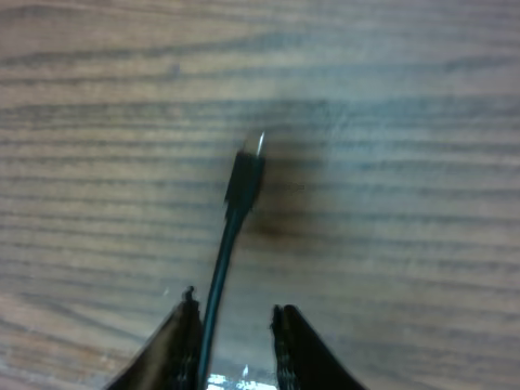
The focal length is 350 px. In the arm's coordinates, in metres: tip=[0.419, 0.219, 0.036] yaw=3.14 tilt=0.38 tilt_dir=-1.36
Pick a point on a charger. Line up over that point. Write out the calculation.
Charger: pixel (228, 238)
Going straight down, the gripper lands at: (255, 275)
Gap right in the image ≈ -0.010 m
Gap up in the image ≈ 0.015 m
Image right, in the arm's axes = (cos(yaw), sin(yaw)) = (cos(3.14), sin(3.14)) = (-1.000, 0.002)
Image up, in the arm's axes = (-sin(yaw), cos(yaw)) = (-0.002, -1.000)
Move = gap right × image right + gap up × image up = -0.010 × (-1.000, 0.002) + 0.015 × (-0.002, -1.000) = (0.010, -0.015) m
New position = tip + move = (0.419, 0.219) + (0.010, -0.015) = (0.429, 0.204) m
Length of the move = √(0.010² + (-0.015)²) = 0.018 m
Lined up to begin with (within 0.02 m)? 0.018 < 0.02, so yes
